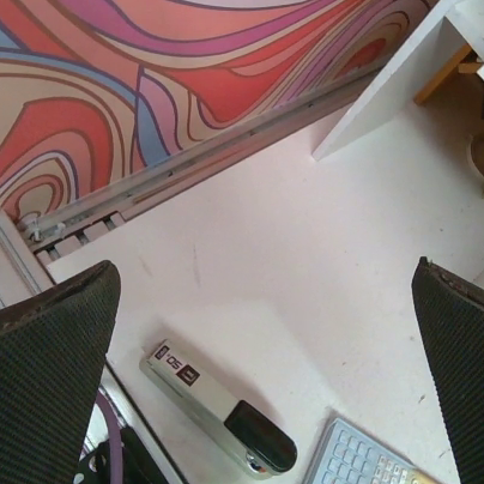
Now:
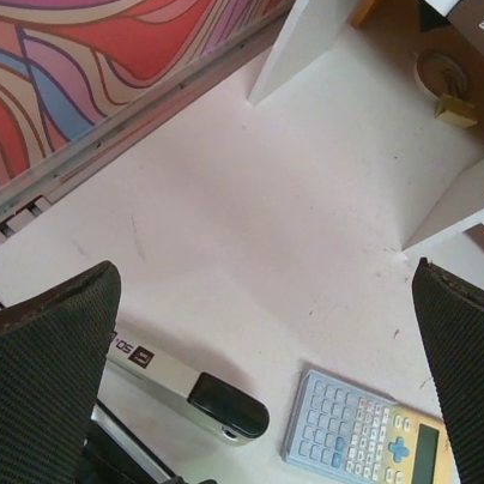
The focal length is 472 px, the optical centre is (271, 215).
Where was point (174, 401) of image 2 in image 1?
[207, 423]
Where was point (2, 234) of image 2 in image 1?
[78, 240]
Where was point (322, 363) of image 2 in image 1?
[349, 414]
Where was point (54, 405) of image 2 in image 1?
on the gripper
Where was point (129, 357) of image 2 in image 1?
[177, 373]
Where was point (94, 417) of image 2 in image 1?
[132, 424]
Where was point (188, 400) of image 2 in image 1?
[225, 424]
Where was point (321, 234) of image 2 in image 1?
[363, 290]
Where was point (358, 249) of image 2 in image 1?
[395, 311]
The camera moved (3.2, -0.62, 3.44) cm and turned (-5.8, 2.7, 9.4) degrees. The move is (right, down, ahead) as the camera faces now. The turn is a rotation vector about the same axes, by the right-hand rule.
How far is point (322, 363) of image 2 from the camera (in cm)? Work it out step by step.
Match in image 1: (349, 414)
Lens distortion: small
Corrected for the turn = (349, 414) rotated by (5.8, -2.7, -9.4) degrees = (350, 346)
Parallax in x = 350 − 322 = 28 px
Pixels from centre = 350 − 271 = 79 px
Depth = (focal length × move right − pixels from centre × move ahead) ÷ parallax = (472 × 3.2 − 79 × 3.44) ÷ 28 = (1510.4 − 271.76) ÷ 28 = 1238.64 ÷ 28 = 44.2 cm
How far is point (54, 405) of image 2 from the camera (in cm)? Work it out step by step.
Match in image 1: it moves with the camera, so can't triangulate
Depth by eye ≈ 10.4 cm
